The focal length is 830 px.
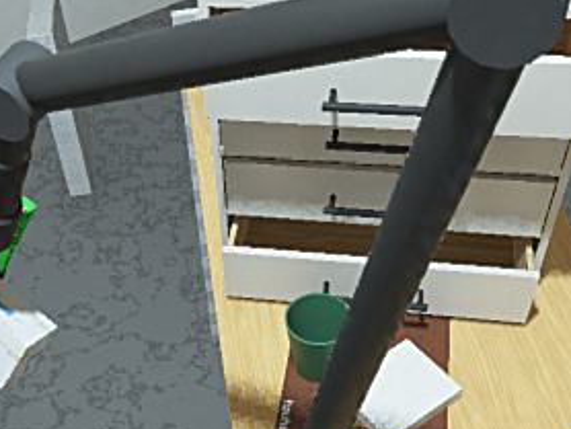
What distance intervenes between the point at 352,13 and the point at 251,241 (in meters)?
0.855

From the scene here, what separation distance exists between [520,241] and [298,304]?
0.360m

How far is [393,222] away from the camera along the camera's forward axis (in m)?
0.585

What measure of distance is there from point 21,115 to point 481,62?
37.5 cm

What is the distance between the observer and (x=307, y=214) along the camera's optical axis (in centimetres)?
119.9

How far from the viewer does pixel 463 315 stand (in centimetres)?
121.1

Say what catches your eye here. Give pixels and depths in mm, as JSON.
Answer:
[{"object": "cup", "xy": [313, 327], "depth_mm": 1163}]

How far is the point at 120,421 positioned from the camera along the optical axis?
2074 mm

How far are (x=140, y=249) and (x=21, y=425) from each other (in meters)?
0.676

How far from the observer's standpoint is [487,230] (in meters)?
1.177

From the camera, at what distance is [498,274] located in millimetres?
1145

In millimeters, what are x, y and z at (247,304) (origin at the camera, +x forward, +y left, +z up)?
(1253, 58, -137)

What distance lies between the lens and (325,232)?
4.404 feet

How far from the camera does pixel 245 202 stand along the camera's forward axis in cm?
119.7

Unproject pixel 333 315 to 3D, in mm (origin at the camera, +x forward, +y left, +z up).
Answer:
(1140, -65, -139)
